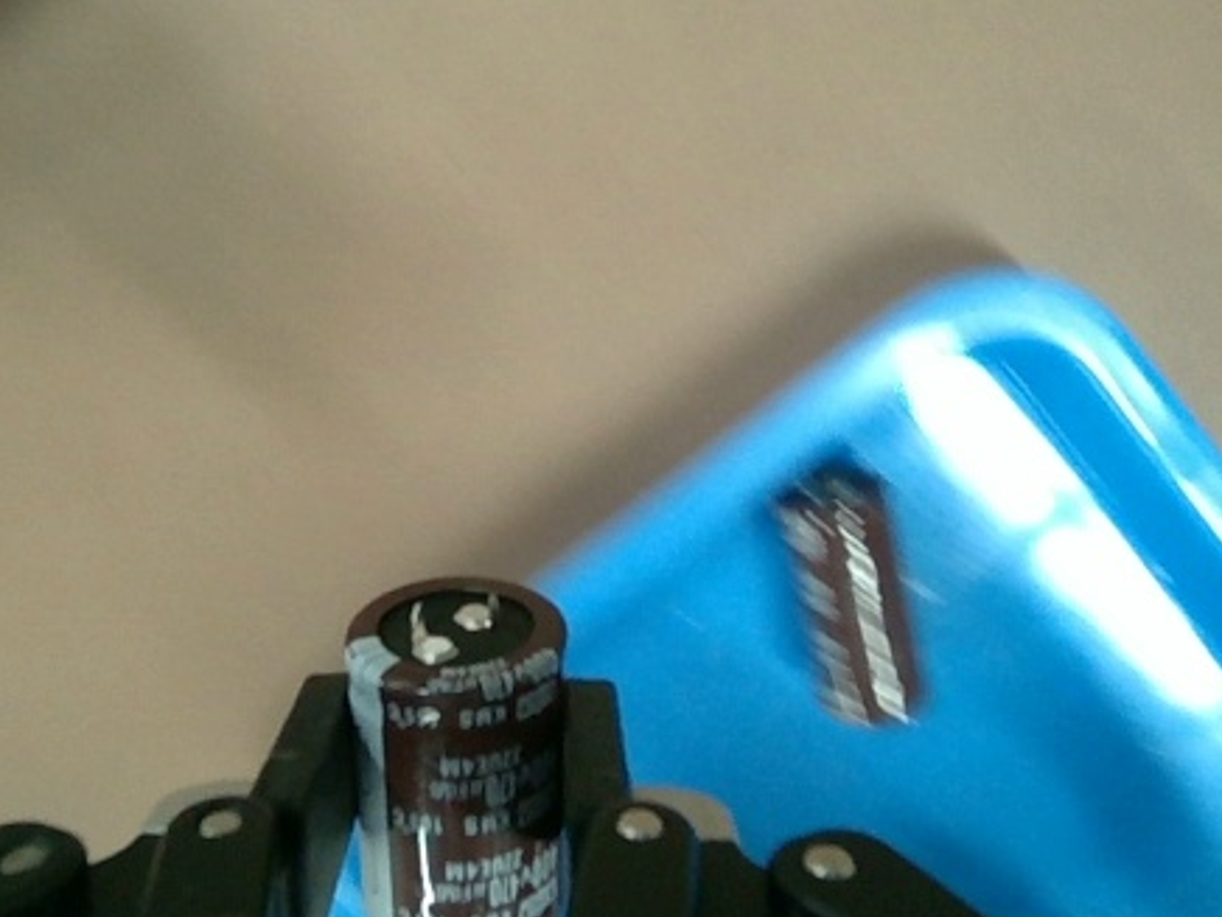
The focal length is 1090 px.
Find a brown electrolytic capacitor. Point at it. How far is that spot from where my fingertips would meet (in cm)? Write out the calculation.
Where the fingertips would meet: at (456, 779), depth ≈ 16.4 cm
Brown electrolytic capacitor: at (836, 517), depth ≈ 26.9 cm
Ahead = object depth - fingertip depth = 26.9 - 16.4 = 10.5 cm
Right of the fingertips ≈ 8.8 cm
Down from the fingertips ≈ -2.5 cm
Distance = √(ahead² + right² + down²) = √(10.5² + 8.8² + (-2.5)²) = 13.9 cm
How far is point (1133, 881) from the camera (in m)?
0.311
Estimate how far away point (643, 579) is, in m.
0.273
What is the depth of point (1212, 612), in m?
0.285
